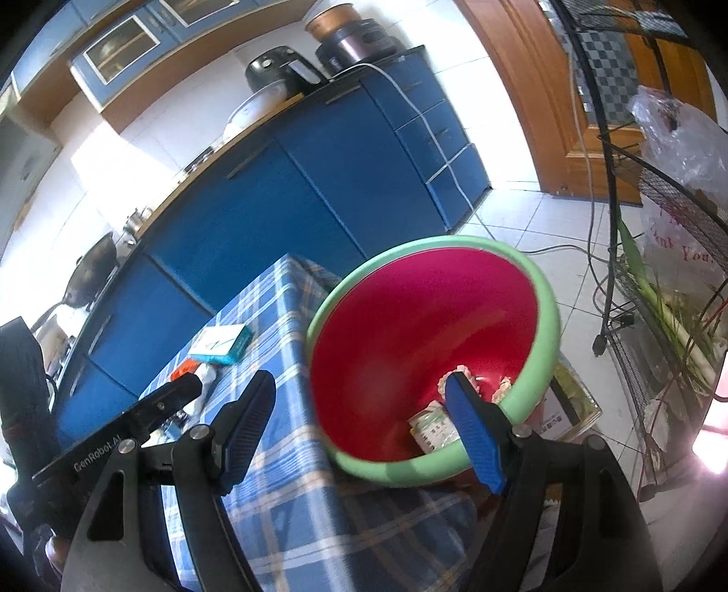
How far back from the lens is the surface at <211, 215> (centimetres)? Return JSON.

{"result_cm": 63.7}

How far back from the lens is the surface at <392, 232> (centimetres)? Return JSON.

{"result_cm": 97.6}

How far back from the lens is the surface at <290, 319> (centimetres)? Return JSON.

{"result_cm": 30.2}

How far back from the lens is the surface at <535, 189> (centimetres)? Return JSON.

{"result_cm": 102.0}

